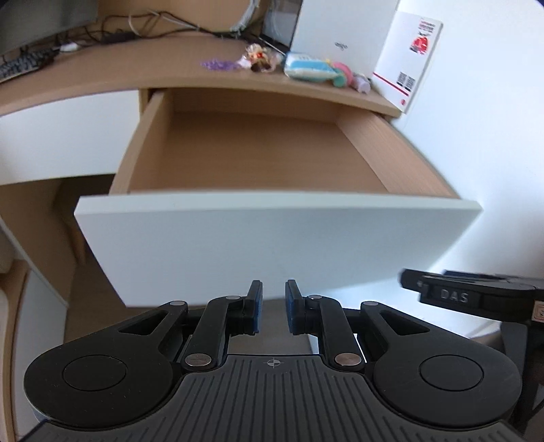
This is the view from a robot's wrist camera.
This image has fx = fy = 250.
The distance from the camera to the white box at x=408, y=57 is 39.3 centimetres.
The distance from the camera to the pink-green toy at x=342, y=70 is 41.3 centimetres.
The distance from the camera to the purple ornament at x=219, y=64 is 36.3 centimetres.
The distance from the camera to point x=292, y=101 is 55.1 centimetres.
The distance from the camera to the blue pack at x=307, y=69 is 37.2 centimetres.
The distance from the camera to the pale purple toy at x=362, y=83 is 42.8 centimetres.
